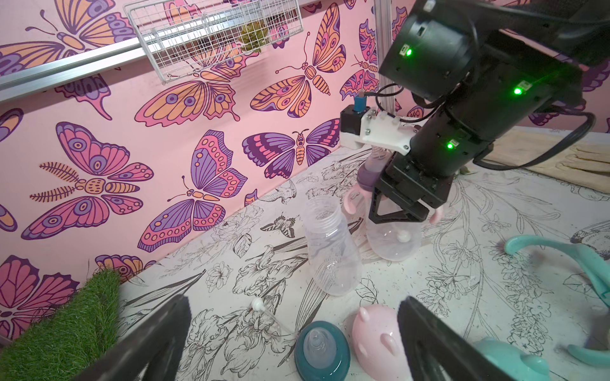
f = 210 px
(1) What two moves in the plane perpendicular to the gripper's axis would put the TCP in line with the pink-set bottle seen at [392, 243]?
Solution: Right: 0.148 metres, down: 0.131 metres.
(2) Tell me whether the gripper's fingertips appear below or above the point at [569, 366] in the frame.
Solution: Above.
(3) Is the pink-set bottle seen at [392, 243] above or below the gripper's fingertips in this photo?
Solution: Above.
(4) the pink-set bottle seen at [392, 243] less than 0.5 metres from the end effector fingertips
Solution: Yes.
